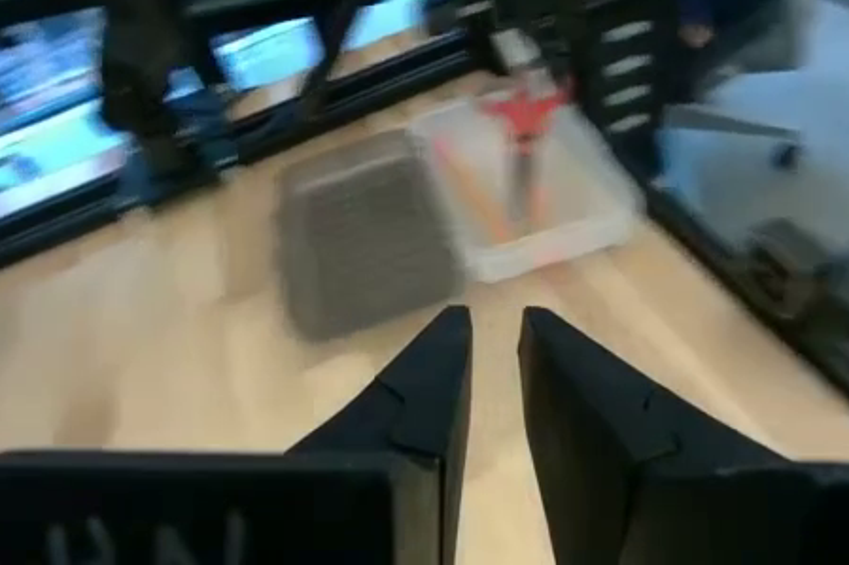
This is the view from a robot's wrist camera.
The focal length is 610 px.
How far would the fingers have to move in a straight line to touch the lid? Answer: 0.424 m
